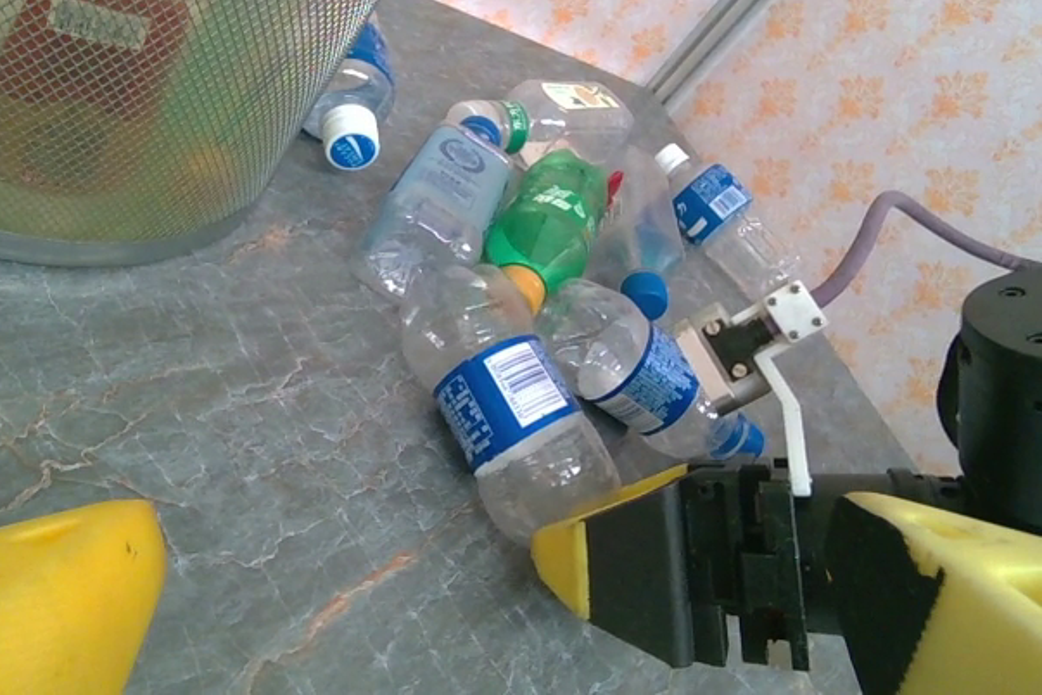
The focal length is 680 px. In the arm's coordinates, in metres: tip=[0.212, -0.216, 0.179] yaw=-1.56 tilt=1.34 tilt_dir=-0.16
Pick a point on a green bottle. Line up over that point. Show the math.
Green bottle: at (541, 237)
Spot straight below the gripper: below the picture
Gap right in the picture ≈ 0.112 m
Gap up in the picture ≈ 0.258 m
Picture right, in the arm's axes = (cos(yaw), sin(yaw)) = (cos(-1.56), sin(-1.56)) = (0.011, -1.000)
Picture up, in the arm's axes = (-sin(yaw), cos(yaw)) = (1.000, 0.011)
Move = gap right × picture right + gap up × picture up = 0.112 × (0.011, -1.000) + 0.258 × (1.000, 0.011) = (0.259, -0.109) m
New position = tip + move = (0.212, -0.216) + (0.259, -0.109) = (0.471, -0.325) m
Distance to move = √(0.259² + (-0.109)²) = 0.281 m
Lined up already (within 0.02 m)? 0.281 ≥ 0.02, so no
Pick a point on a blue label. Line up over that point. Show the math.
Blue label: at (501, 393)
Spot straight below the gripper: below the picture
Gap right in the picture ≈ 0.084 m
Gap up in the picture ≈ 0.137 m
Picture right, in the arm's axes = (cos(yaw), sin(yaw)) = (cos(-1.56), sin(-1.56)) = (0.011, -1.000)
Picture up, in the arm's axes = (-sin(yaw), cos(yaw)) = (1.000, 0.011)
Move = gap right × picture right + gap up × picture up = 0.084 × (0.011, -1.000) + 0.137 × (1.000, 0.011) = (0.138, -0.082) m
New position = tip + move = (0.212, -0.216) + (0.138, -0.082) = (0.350, -0.298) m
Distance to move = √(0.138² + (-0.082)²) = 0.161 m
Lined up already (within 0.02 m)? 0.161 ≥ 0.02, so no
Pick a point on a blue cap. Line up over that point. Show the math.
Blue cap: at (645, 287)
Spot straight below the gripper: below the picture
Gap right in the picture ≈ 0.205 m
Gap up in the picture ≈ 0.282 m
Picture right, in the arm's axes = (cos(yaw), sin(yaw)) = (cos(-1.56), sin(-1.56)) = (0.011, -1.000)
Picture up, in the arm's axes = (-sin(yaw), cos(yaw)) = (1.000, 0.011)
Move = gap right × picture right + gap up × picture up = 0.205 × (0.011, -1.000) + 0.282 × (1.000, 0.011) = (0.284, -0.202) m
New position = tip + move = (0.212, -0.216) + (0.284, -0.202) = (0.496, -0.418) m
Distance to move = √(0.284² + (-0.202)²) = 0.349 m
Lined up already (within 0.02 m)? 0.349 ≥ 0.02, so no
